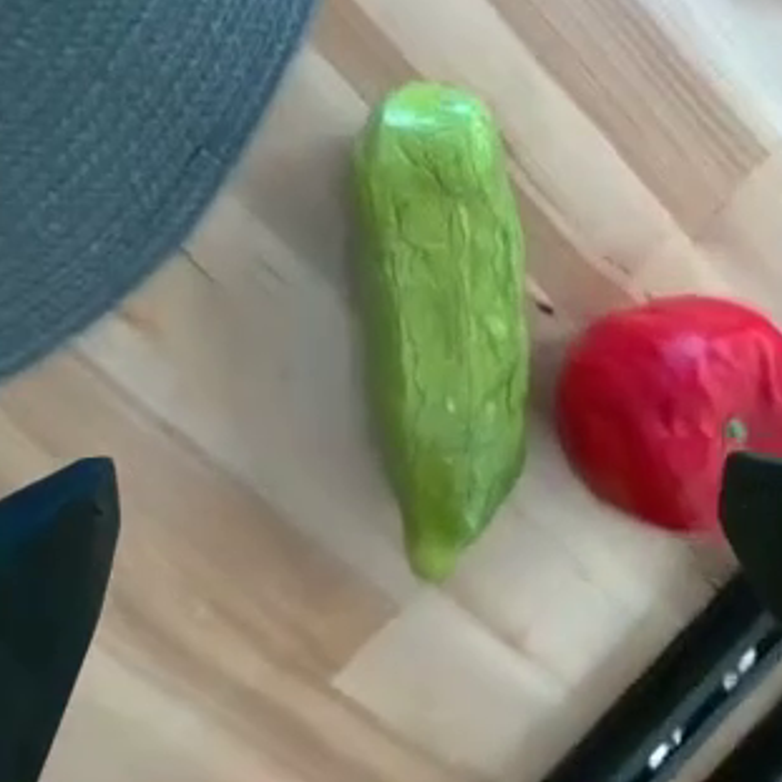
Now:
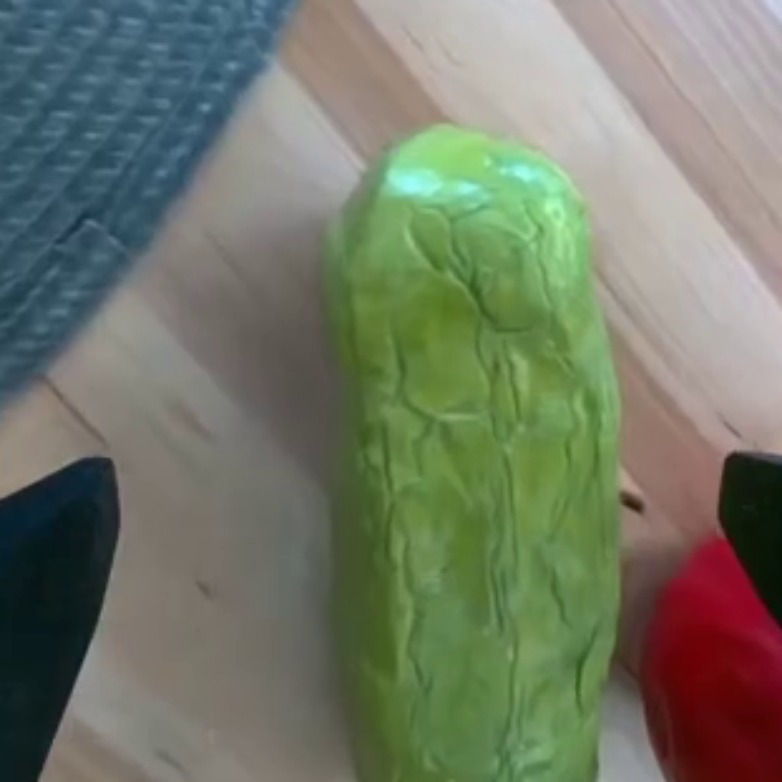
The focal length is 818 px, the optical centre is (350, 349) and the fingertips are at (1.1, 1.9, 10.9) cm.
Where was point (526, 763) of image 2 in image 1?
[482, 441]
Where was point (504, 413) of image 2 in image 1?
[456, 241]
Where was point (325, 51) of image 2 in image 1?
[337, 32]
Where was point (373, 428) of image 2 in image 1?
[385, 254]
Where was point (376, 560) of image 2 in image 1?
[391, 330]
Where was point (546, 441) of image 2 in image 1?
[480, 256]
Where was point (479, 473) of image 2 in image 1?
[443, 276]
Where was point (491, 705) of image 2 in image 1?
[460, 404]
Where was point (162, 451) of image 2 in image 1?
[253, 288]
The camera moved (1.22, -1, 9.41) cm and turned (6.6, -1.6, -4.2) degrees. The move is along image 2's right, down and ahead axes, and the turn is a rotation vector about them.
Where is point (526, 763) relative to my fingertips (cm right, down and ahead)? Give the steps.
Match in image 1: (482, 441)
Lens distortion: small
Without the rotation = (482, 441) rotated by (-6.6, 1.6, 4.2) degrees = (498, 549)
Disparity in y = 549 - 763 = -214 px
Pixels from centre = 549 - 349 = 200 px
Depth = (focal length * move down - pixels from centre * move ahead) / disparity = (818 * (-1) - 200 * 9.41) / (-214) = (-818 - 1882) / (-214) = -2700 / (-214) = 12.6 cm
Right of the camera = (x - centre x) * depth / focal length = (526 - 350) * 12.6 / 818 = 2.7 cm
Down from the camera = (y - centre y) * depth / focal length = (763 - 349) * 12.6 / 818 = 6.4 cm
Offset = (right, down, depth) - fingertips = (2.7, 6.4, 12.6) - (1.1, 1.9, 10.9) = (1.6, 4.5, 1.7) cm
Between the fingers? no
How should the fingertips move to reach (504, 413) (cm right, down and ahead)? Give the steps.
Match in image 1: (456, 241)
Lens distortion: small
Without the rotation = (456, 241) rotated by (-6.6, 1.6, 4.2) degrees = (483, 344)
Disparity in y = 344 - 413 = -69 px
Pixels from centre = 344 - 349 = -5 px
Depth = (focal length * move down - pixels from centre * move ahead) / disparity = (818 * (-1) - (-5) * 9.41) / (-69) = (-818 - (-47.05)) / (-69) = -770.95 / (-69) = 11.2 cm
Right of the camera = (x - centre x) * depth / focal length = (504 - 350) * 11.2 / 818 = 2.1 cm
Down from the camera = (y - centre y) * depth / focal length = (413 - 349) * 11.2 / 818 = 0.9 cm
Offset = (right, down, depth) - fingertips = (2.1, 0.9, 11.2) - (1.1, 1.9, 10.9) = (1.0, -1.0, 0.3) cm
Between the fingers? maybe
